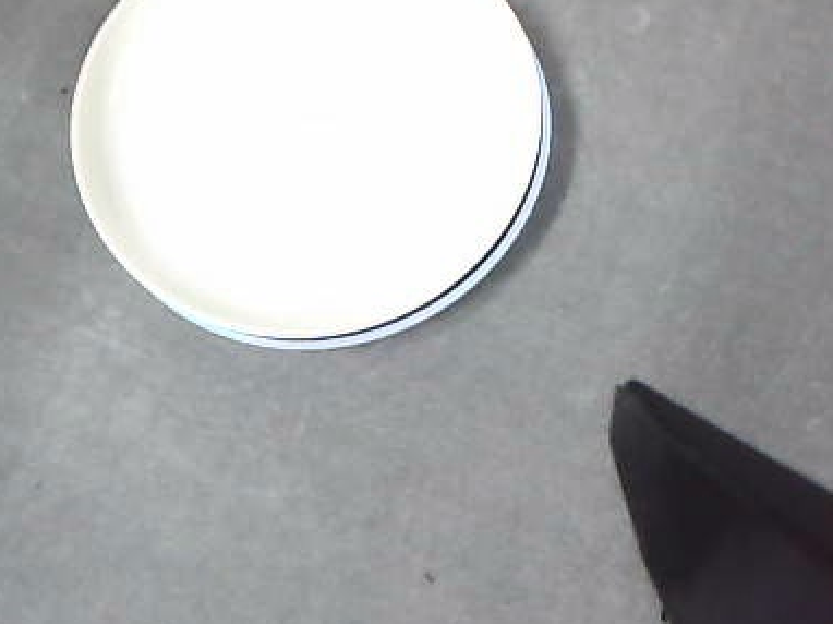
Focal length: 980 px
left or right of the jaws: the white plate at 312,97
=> right
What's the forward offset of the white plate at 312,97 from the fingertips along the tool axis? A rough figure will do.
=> about 0.34 metres
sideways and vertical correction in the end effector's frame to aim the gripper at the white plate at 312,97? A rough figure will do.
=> right: 0.01 metres, down: 0.06 metres
